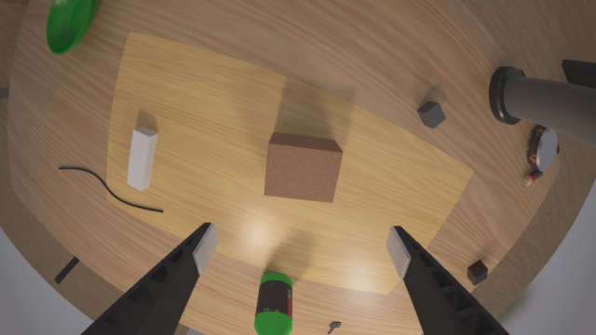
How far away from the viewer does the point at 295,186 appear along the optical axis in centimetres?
22.9

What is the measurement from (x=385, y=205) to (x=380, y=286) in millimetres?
175

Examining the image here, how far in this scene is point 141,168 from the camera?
0.25 meters

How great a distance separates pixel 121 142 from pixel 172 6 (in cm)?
19.7

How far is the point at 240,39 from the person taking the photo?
0.22 metres

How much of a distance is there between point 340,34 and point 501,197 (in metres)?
0.39

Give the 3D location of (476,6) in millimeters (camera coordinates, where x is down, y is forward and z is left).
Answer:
(-1036, 901, -1143)

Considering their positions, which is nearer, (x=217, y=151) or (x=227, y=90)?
(x=227, y=90)

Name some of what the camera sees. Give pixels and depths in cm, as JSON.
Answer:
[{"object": "box", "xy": [302, 167], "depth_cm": 22.3}, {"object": "bowl", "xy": [77, 29], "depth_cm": 19.0}, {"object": "block", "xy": [142, 157], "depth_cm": 24.8}, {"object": "cube", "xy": [431, 114], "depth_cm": 23.3}, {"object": "can", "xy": [541, 147], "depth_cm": 23.4}, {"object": "key", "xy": [334, 326], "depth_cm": 39.8}]

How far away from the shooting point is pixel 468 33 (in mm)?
214

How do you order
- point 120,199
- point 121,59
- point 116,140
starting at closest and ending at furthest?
1. point 121,59
2. point 116,140
3. point 120,199

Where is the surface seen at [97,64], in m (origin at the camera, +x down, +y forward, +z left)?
(-0.148, 0.219, 0.288)

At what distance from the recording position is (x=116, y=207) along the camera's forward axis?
0.977 feet

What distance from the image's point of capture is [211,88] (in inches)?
9.55

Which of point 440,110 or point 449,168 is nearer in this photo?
point 440,110

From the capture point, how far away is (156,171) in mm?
277

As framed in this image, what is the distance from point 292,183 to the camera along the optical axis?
0.23 metres

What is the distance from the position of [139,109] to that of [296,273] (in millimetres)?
332
